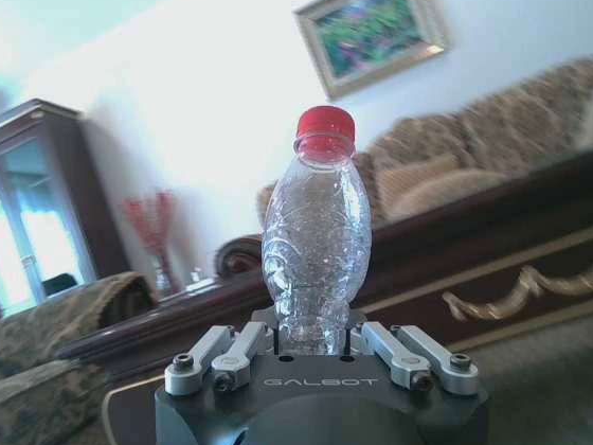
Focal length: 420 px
line length the spot at pixel (93,174) to the spot at pixel (395,168) (meters): 2.17
depth at the spot at pixel (65,161) (meters): 2.80
measured depth of the spot at pixel (157,159) (meters): 3.02
the spot at pixel (484,49) observed depth (meters): 2.57
